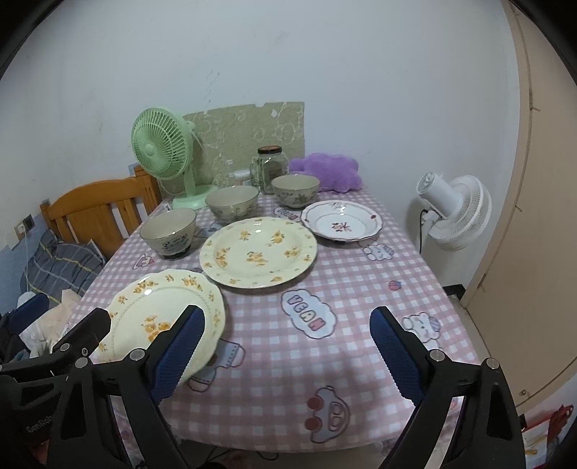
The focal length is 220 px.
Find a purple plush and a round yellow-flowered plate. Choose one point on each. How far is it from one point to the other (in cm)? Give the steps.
Purple plush: at (335, 171), depth: about 62.9 cm
Round yellow-flowered plate: at (253, 253), depth: about 41.6 cm
Gap in the image plane: about 31.6 cm
Depth gap = 62.9 - 41.6 = 21.3 cm
Distance = sqrt(gap in the image plane^2 + depth gap^2) = sqrt(31.6^2 + 21.3^2) = 38.1 cm
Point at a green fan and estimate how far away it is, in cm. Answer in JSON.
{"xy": [163, 139], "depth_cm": 44.0}
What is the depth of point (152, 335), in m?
0.262
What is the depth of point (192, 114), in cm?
59.7
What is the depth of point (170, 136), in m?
0.441
